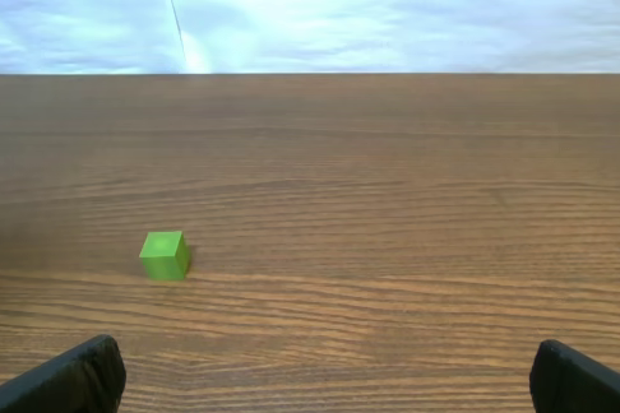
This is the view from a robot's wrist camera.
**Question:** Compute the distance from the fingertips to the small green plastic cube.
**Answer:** 0.240 meters

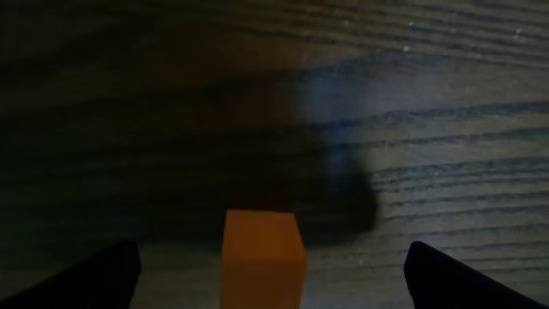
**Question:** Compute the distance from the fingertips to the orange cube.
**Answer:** 0.016 meters

